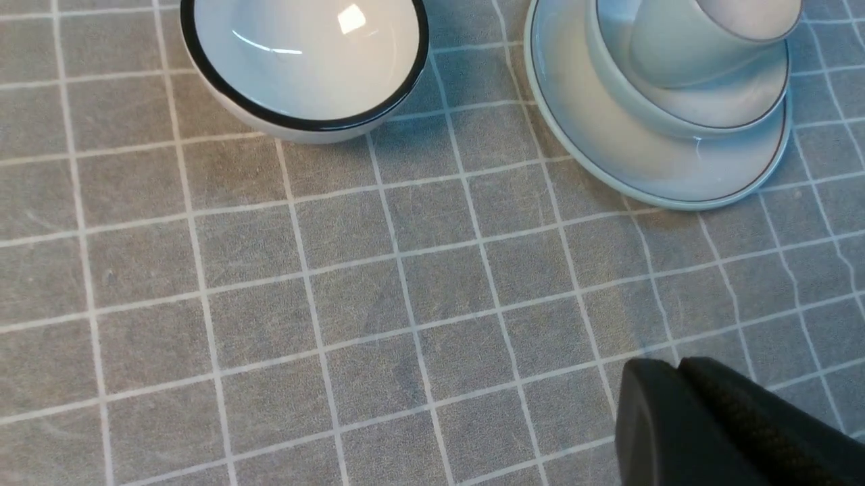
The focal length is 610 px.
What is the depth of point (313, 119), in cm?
27.5
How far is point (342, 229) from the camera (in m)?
0.317
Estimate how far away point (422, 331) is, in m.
0.313
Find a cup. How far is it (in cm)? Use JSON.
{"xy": [698, 38], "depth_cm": 30.7}
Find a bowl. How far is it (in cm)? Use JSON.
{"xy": [307, 65], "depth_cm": 30.9}
